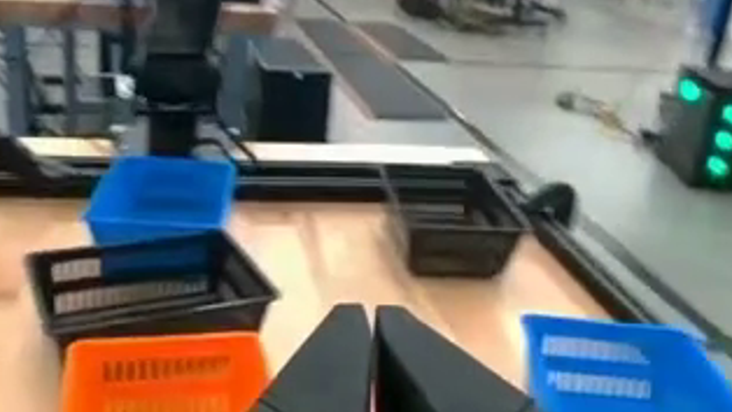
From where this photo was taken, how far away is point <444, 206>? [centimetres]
about 84.7 centimetres
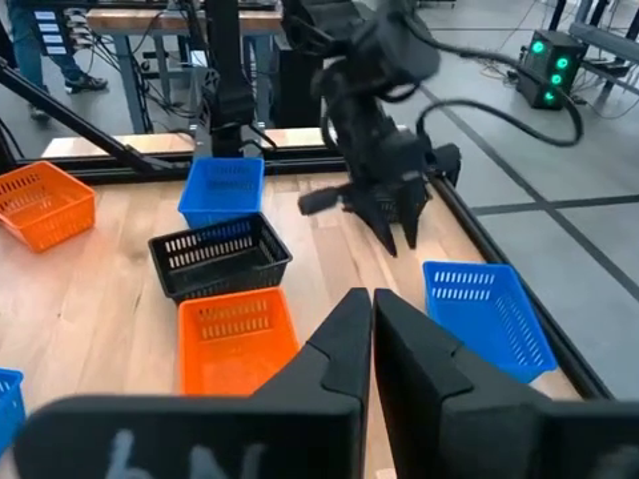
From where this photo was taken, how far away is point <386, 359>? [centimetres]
about 8.6 centimetres
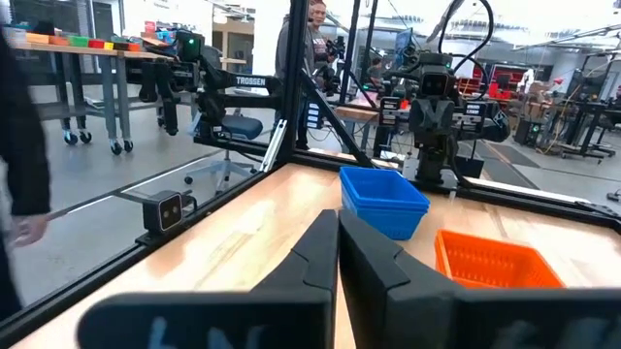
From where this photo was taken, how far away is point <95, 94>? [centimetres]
about 422.0 centimetres
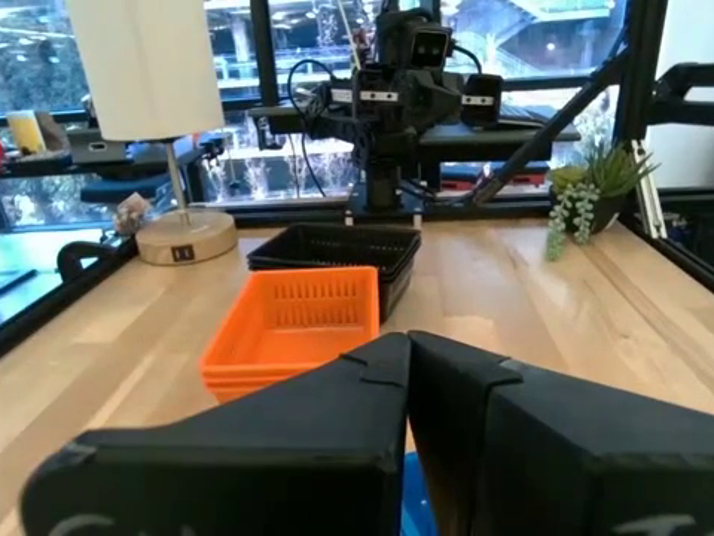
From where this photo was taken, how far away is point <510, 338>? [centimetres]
about 44.9 centimetres
